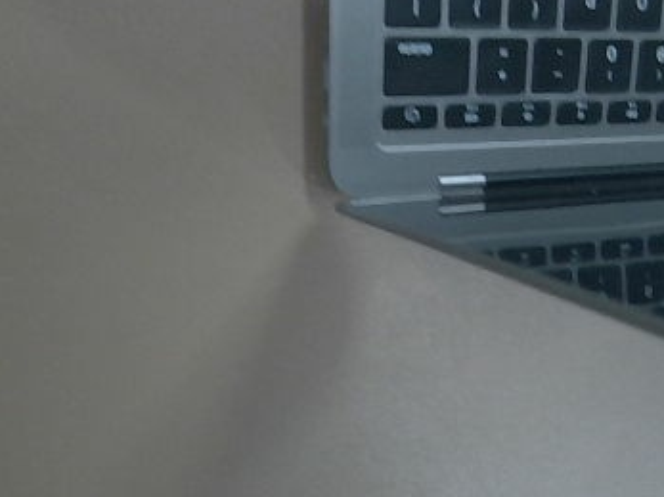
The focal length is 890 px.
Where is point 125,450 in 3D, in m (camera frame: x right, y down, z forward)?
(-0.057, 0.056, 0.251)

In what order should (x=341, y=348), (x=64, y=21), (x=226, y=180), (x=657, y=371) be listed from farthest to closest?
(x=657, y=371) → (x=341, y=348) → (x=226, y=180) → (x=64, y=21)

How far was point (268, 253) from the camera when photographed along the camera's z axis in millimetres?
253

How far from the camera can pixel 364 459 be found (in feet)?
0.919

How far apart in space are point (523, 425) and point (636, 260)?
0.068 metres

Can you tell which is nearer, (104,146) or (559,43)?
(104,146)

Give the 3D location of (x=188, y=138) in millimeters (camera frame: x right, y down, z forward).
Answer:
(-37, -29, 237)

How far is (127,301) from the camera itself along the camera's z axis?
0.792ft

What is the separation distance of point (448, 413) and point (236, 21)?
13.9 cm

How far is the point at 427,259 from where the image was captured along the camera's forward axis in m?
0.272

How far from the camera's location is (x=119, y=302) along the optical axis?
0.241 meters

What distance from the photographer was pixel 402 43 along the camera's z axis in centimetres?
24.5

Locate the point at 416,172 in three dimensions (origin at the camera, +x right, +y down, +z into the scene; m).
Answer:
(0.024, -0.022, 0.255)

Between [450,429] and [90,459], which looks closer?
[90,459]

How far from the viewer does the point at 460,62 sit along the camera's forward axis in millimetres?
252

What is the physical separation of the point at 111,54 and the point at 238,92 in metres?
0.033

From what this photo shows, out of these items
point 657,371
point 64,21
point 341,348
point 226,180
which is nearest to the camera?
point 64,21

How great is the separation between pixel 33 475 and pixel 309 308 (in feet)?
0.284

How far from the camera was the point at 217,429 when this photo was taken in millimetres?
259

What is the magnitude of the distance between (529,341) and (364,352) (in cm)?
6.0

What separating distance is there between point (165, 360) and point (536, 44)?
140 mm

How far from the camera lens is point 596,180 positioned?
0.912 ft

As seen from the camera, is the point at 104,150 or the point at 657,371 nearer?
the point at 104,150
